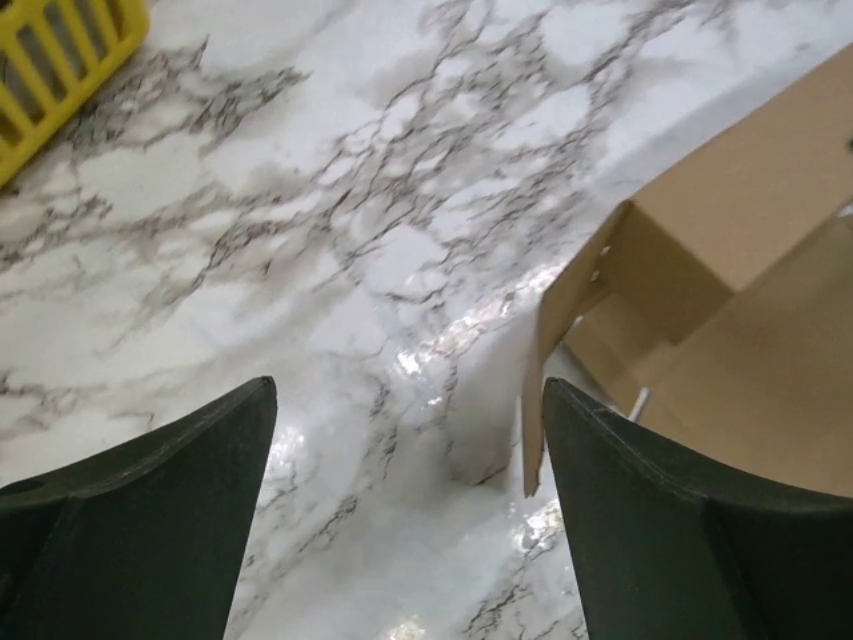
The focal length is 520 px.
* **gripper approach offset of the yellow basket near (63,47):** 0.154m
* **distance, fingertips to the box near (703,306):** 0.116m
* **lateral correction for the yellow basket:** left
